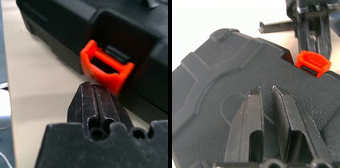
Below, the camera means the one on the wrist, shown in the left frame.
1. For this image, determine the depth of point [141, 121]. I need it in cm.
9.8
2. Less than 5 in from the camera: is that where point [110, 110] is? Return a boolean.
true
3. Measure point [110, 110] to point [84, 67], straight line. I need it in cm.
3.0
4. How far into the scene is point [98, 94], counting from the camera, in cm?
7.9
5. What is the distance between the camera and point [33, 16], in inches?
4.8
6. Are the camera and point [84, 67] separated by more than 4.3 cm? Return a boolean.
true
